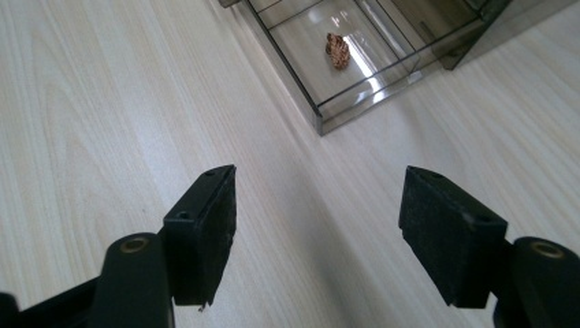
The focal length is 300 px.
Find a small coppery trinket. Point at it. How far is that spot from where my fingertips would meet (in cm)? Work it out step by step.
Where the fingertips would meet: pixel (313, 181), depth: about 11.2 cm
Small coppery trinket: pixel (337, 47), depth: about 17.7 cm
Ahead = object depth - fingertip depth = 17.7 - 11.2 = 6.5 cm
Right of the fingertips: about 2.0 cm
Down from the fingertips: about -7.6 cm
Total distance = sqrt(ahead^2 + right^2 + down^2) = sqrt(6.5^2 + 2.0^2 + (-7.6)^2) = 10.2 cm
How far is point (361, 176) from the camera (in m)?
0.168
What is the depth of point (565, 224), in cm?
15.8
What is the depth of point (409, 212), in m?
0.096
